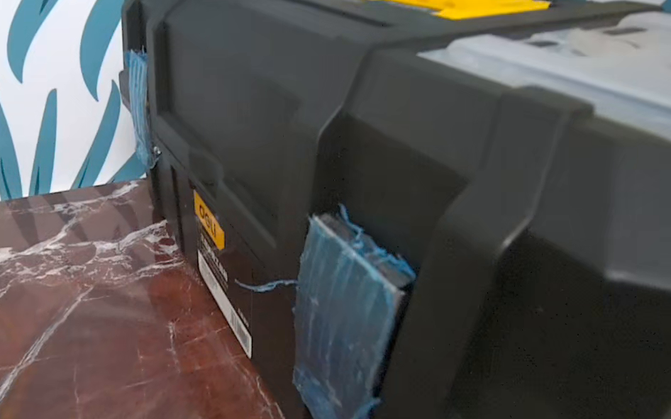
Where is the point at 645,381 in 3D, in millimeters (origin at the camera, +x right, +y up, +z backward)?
(60, -32, -105)

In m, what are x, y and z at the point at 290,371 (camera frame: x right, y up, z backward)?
(-0.022, -0.073, -0.225)

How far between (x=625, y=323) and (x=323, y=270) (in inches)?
3.20

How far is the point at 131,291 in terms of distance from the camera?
33.1 cm

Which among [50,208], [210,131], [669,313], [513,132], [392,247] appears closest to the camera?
[669,313]

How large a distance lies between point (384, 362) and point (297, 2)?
0.577ft

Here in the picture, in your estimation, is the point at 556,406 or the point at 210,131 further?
the point at 210,131

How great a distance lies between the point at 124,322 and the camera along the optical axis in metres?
0.304

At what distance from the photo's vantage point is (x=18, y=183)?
45.2 cm

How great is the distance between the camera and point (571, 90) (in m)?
0.135

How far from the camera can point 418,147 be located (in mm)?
137

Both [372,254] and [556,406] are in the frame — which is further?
[372,254]

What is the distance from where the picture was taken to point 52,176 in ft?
1.533

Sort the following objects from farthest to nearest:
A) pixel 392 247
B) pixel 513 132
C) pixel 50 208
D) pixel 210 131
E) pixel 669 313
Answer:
pixel 50 208
pixel 210 131
pixel 392 247
pixel 513 132
pixel 669 313

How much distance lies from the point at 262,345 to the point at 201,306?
0.094 metres

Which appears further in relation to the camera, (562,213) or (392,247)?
(392,247)

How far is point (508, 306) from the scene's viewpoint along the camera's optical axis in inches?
4.47

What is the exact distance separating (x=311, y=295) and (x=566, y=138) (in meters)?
0.085

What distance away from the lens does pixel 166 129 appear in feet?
0.974

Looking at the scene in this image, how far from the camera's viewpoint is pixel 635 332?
0.102m

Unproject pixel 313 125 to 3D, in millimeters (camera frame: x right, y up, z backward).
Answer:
(-9, 25, -161)

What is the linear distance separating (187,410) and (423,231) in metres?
0.186

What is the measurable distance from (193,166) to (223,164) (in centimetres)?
2.9
